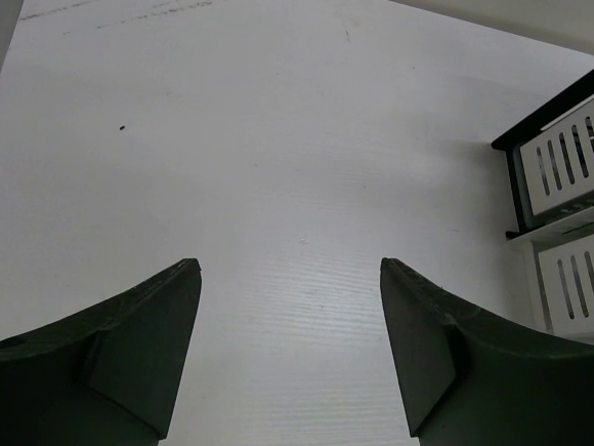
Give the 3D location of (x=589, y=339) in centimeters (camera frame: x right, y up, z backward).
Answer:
(22.9, -9.2, -30.7)

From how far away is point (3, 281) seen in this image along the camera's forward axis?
0.885 ft

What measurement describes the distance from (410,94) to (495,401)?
0.402 m

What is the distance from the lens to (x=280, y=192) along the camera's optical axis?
343 mm

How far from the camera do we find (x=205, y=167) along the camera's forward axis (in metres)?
0.333

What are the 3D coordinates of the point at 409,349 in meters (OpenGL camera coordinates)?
(0.030, -0.034, -0.107)

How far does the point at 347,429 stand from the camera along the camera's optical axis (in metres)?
0.294

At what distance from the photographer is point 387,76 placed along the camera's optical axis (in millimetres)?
417

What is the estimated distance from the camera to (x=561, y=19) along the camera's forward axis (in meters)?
0.486

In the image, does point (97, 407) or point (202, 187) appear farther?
point (202, 187)

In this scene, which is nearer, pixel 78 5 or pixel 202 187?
pixel 202 187

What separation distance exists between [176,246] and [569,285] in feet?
1.049

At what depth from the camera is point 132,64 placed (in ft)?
1.137

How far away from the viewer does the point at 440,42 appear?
0.455 meters

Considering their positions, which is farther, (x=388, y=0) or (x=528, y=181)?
(x=388, y=0)

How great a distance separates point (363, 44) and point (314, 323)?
29.5 centimetres

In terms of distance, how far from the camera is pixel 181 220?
314mm

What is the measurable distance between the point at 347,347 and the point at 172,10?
34.1cm

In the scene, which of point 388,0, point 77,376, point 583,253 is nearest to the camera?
point 77,376

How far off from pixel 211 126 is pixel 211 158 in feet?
0.100

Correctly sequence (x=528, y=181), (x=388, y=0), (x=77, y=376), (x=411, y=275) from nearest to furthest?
(x=77, y=376) → (x=411, y=275) → (x=528, y=181) → (x=388, y=0)

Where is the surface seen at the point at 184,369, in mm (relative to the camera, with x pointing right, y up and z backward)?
(-78, -102, -280)

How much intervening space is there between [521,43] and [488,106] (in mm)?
126
